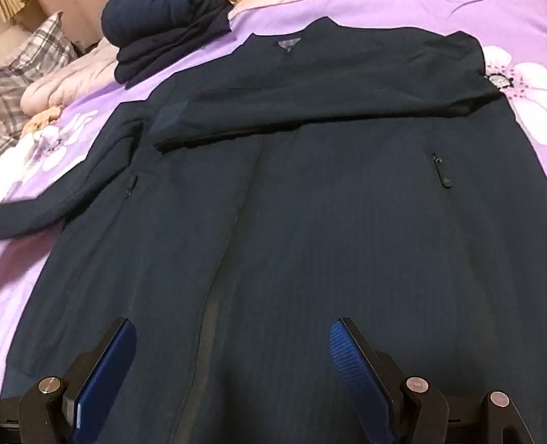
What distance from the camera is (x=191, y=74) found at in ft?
1.64

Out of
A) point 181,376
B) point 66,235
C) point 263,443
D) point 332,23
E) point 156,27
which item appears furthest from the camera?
point 156,27

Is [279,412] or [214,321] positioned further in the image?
[214,321]

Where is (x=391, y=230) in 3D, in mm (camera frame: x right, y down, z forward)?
(78, 5, 198)

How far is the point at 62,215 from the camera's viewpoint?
1.075ft

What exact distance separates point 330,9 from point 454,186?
513 mm

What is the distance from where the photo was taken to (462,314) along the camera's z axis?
0.15m

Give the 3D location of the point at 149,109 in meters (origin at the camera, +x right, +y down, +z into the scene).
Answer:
(-0.188, -0.179, 0.442)

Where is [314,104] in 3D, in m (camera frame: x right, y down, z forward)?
(0.042, -0.115, 0.291)

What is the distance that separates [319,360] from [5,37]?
1.93 meters

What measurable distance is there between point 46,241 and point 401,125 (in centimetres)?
43.7

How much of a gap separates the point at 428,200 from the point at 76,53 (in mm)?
1572

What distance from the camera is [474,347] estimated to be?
0.443 ft

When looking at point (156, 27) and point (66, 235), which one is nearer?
point (66, 235)

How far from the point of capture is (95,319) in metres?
0.22

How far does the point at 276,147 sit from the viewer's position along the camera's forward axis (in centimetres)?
29.0

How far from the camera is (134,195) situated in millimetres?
315

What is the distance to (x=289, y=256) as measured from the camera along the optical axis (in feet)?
0.68

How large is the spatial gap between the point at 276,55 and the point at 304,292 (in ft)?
1.35

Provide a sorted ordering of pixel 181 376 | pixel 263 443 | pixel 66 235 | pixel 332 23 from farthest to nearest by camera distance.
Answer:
pixel 332 23, pixel 66 235, pixel 181 376, pixel 263 443

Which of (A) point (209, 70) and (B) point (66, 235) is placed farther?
(A) point (209, 70)

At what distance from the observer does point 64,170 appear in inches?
18.70

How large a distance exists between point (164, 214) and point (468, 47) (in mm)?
416
